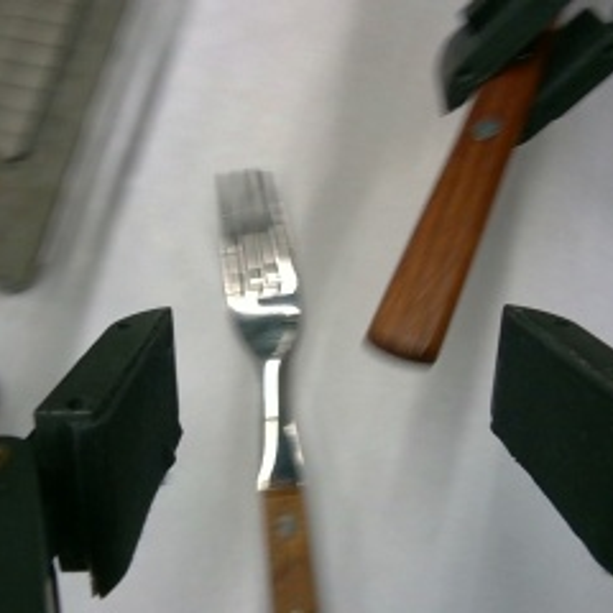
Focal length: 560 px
> Exceeds 3 cm in width: the wooden handle at (407, 328)? Write 1 for yes and 0 for no.
0
> What's the distance from my viewpoint to the fork at (259, 261)?
19.9 cm
> For this image, determine the depth of the wooden handle at (407, 328).
12.3 cm
